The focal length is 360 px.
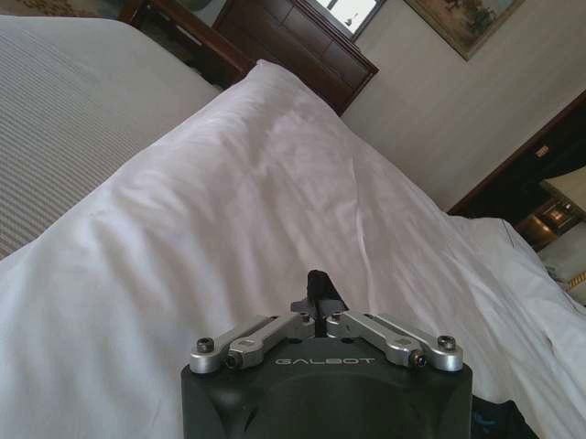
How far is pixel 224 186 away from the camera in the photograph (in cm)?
44.3

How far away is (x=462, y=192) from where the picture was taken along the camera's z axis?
3593 mm

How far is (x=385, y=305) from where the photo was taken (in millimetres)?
473

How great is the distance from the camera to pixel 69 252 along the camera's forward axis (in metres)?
0.262

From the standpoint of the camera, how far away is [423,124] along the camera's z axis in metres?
3.313

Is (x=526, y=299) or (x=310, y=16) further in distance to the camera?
(x=310, y=16)

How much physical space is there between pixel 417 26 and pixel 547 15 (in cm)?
100.2

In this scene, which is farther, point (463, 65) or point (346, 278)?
point (463, 65)

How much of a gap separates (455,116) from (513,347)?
300.0 cm

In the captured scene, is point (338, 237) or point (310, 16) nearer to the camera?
point (338, 237)

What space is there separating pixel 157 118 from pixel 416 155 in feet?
9.923

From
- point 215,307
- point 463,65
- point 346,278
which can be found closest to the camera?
point 215,307

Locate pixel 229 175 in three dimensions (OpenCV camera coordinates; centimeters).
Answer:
(-8.5, -6.5, 46.9)

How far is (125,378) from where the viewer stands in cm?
20.0

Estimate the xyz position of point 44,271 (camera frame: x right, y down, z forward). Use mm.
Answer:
(-166, 31, 238)

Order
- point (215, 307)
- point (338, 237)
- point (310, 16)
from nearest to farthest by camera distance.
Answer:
point (215, 307) → point (338, 237) → point (310, 16)

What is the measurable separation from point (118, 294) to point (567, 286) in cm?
260.2

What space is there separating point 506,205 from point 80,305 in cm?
380.8

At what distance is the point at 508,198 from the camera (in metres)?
3.355

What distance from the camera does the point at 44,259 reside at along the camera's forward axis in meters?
0.251

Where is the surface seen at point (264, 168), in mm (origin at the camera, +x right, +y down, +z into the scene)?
(-49, -89, 573)

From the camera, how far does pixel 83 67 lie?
2.616 feet

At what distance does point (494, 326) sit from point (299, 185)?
1.702 feet
